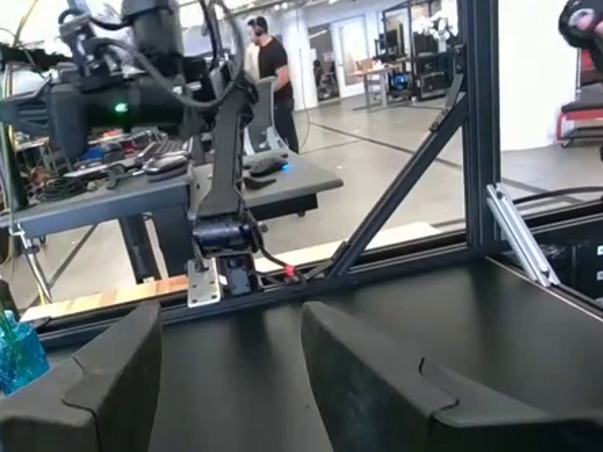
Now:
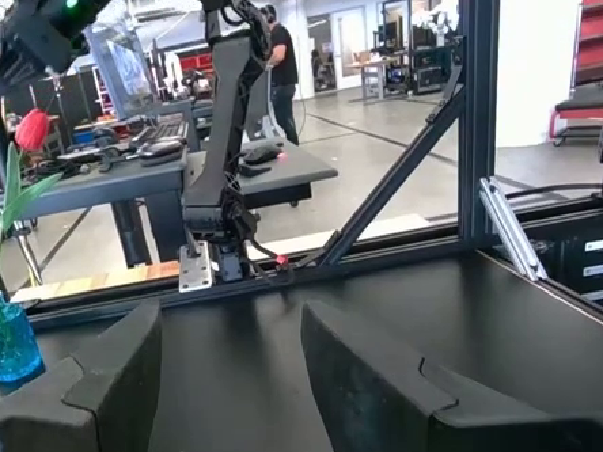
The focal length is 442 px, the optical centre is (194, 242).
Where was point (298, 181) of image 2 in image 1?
[304, 192]
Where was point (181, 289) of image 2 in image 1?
[190, 304]
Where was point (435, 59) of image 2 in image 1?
[437, 64]
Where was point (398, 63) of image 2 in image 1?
[400, 70]
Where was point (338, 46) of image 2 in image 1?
[340, 55]
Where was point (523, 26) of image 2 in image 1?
[524, 29]
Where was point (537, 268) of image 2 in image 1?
[548, 273]
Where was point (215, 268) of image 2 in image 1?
[223, 281]
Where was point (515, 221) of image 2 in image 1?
[524, 227]
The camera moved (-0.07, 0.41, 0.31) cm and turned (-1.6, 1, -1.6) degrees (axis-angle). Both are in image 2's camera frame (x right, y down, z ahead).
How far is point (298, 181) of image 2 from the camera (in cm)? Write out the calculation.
Same point in image 1: (304, 192)
Lens distortion: small
Without the rotation = (304, 192) rotated by (1.6, -1, 1.6) degrees = (298, 183)
Disparity in y = 183 - 181 = 2 px, too small to triangulate
Depth by eye ≈ 98.1 cm
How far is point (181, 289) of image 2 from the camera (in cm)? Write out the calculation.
Same point in image 1: (190, 304)
Lens distortion: small
Without the rotation = (190, 304) rotated by (1.6, -1, 1.6) degrees = (181, 291)
Disparity in y = 291 - 289 = 2 px, too small to triangulate
Depth by eye ≈ 65.9 cm
